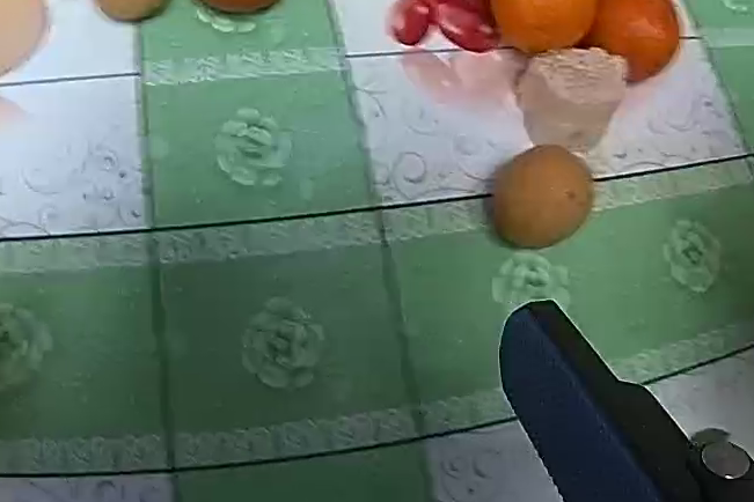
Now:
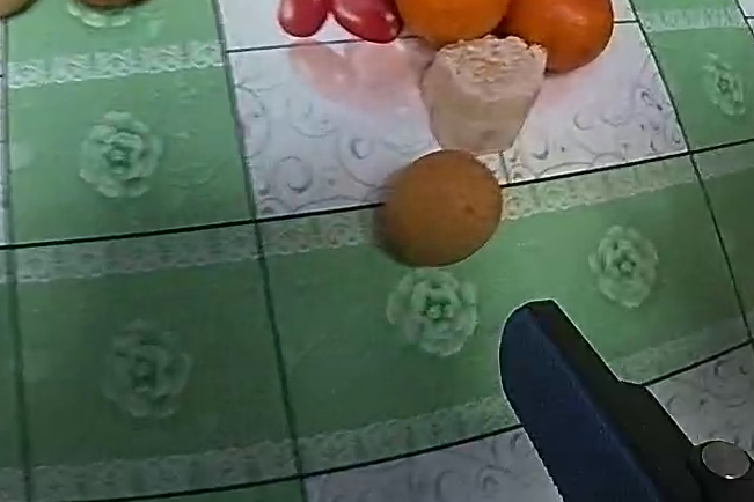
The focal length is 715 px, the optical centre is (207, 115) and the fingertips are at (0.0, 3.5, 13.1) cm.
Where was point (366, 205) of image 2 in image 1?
[474, 195]
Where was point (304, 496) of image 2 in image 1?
[424, 457]
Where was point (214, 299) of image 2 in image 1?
[342, 278]
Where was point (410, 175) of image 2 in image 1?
[515, 167]
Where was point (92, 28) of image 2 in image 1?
[221, 32]
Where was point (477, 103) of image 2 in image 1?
[568, 106]
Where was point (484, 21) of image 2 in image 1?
[571, 34]
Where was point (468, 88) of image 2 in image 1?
[560, 92]
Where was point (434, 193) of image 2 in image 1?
[539, 182]
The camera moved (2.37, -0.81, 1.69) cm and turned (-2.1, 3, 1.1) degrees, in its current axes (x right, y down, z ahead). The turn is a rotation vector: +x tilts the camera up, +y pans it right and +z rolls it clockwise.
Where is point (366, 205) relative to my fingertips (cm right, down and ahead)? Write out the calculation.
Same point in image 1: (474, 195)
Lens distortion: too large to triangulate
Estimated depth ≈ 17.0 cm
Right of the camera = (x − centre x) × depth ÷ focal length = (366 − 207) × 17.0 ÷ 715 = 3.8 cm
Down from the camera = (y − centre y) × depth ÷ focal length = (205 − 115) × 17.0 ÷ 715 = 2.1 cm
From the fingertips = (right, down, depth) − fingertips = (3.8, 2.1, 17.0) − (0.0, 3.5, 13.1) = (3.8, -1.4, 3.9) cm
Between the fingers? no
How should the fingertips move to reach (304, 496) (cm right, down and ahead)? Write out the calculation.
Same point in image 1: (424, 457)
Lens distortion: too large to triangulate
Estimated depth ≈ 13.8 cm
Right of the camera ≈ 2.1 cm
Down from the camera ≈ 8.3 cm
From the fingertips = (right, down, depth) − fingertips = (2.1, 8.3, 13.8) − (0.0, 3.5, 13.1) = (2.1, 4.8, 0.7) cm
Between the fingers? no
